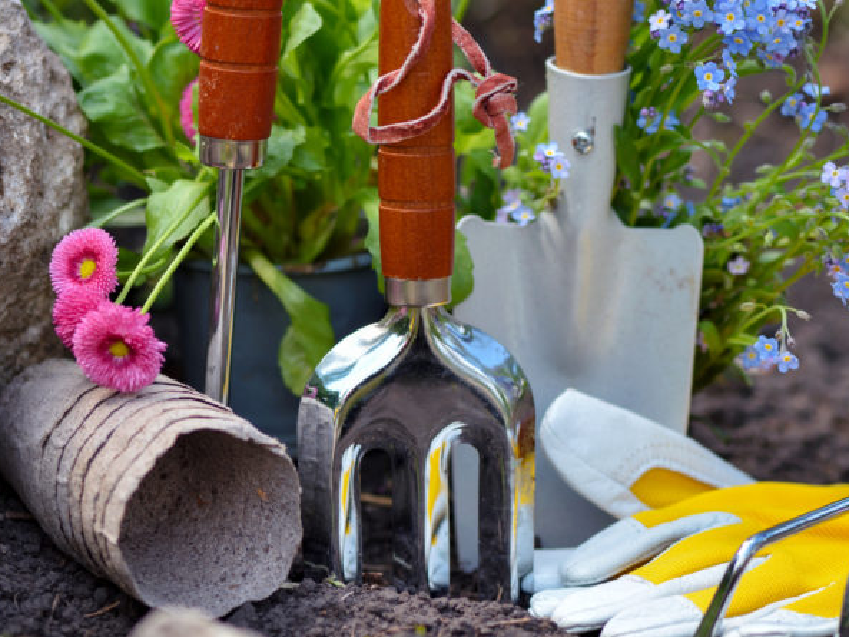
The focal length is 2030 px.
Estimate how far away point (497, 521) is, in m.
0.704
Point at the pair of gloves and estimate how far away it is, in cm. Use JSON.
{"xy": [818, 560], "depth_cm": 70.3}
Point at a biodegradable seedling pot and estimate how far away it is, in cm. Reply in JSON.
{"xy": [151, 485], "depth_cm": 67.7}
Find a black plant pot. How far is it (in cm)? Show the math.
Pixel: (268, 331)
Endpoints: (182, 372), (377, 281)
Size in the image = sqrt((377 - 182)^2 + (372 - 281)^2) = 215 px
Actual size: about 8.1 cm
Depth = focal length * actual size / size in the image = 2030 * 8.1 / 215 = 76.5 cm
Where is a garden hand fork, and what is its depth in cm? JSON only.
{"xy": [421, 341], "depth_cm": 68.5}
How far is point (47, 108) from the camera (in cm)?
72.6
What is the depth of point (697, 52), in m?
0.712
